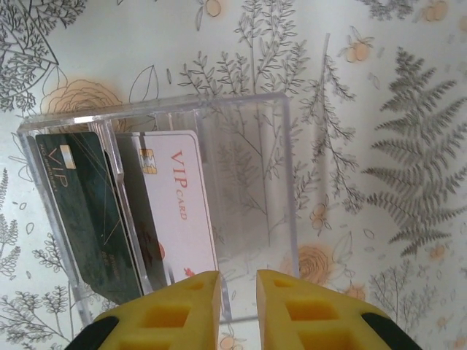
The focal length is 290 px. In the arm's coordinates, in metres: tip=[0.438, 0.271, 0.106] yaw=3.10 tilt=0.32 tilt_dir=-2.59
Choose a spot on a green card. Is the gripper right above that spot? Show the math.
Green card: pixel (76, 211)
Going straight down, the gripper lands at: (218, 240)
Offset right in the image ≈ -0.062 m
Offset up in the image ≈ 0.007 m
Image right, in the arm's axes = (cos(yaw), sin(yaw)) = (cos(3.10), sin(3.10)) = (-0.999, 0.042)
Image up, in the arm's axes = (-sin(yaw), cos(yaw)) = (-0.042, -0.999)
Move = offset right × image right + offset up × image up = -0.062 × (-0.999, 0.042) + 0.007 × (-0.042, -0.999) = (0.062, -0.010) m
New position = tip + move = (0.438, 0.271) + (0.062, -0.010) = (0.500, 0.261) m
Length of the move = √(0.062² + (-0.010)²) = 0.063 m
Lined up (within 0.02 m)? 0.063 ≥ 0.02, so no
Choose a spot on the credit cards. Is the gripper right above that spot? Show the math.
Credit cards: pixel (139, 211)
Going straight down, the gripper lands at: (218, 240)
Offset right in the image ≈ -0.032 m
Offset up in the image ≈ 0.008 m
Image right, in the arm's axes = (cos(yaw), sin(yaw)) = (cos(3.10), sin(3.10)) = (-0.999, 0.042)
Image up, in the arm's axes = (-sin(yaw), cos(yaw)) = (-0.042, -0.999)
Move = offset right × image right + offset up × image up = -0.032 × (-0.999, 0.042) + 0.008 × (-0.042, -0.999) = (0.032, -0.009) m
New position = tip + move = (0.438, 0.271) + (0.032, -0.009) = (0.470, 0.262) m
Length of the move = √(0.032² + (-0.009)²) = 0.033 m
Lined up (within 0.02 m)? 0.033 ≥ 0.02, so no
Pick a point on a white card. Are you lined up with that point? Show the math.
White card: pixel (179, 200)
Going straight down, the gripper lands at: (218, 240)
Offset right in the image ≈ -0.015 m
Offset up in the image ≈ 0.017 m
Image right, in the arm's axes = (cos(yaw), sin(yaw)) = (cos(3.10), sin(3.10)) = (-0.999, 0.042)
Image up, in the arm's axes = (-sin(yaw), cos(yaw)) = (-0.042, -0.999)
Move = offset right × image right + offset up × image up = -0.015 × (-0.999, 0.042) + 0.017 × (-0.042, -0.999) = (0.014, -0.018) m
New position = tip + move = (0.438, 0.271) + (0.014, -0.018) = (0.452, 0.253) m
Length of the move = √(0.014² + (-0.018)²) = 0.023 m
Lined up (within 0.02 m)? 0.023 ≥ 0.02, so no
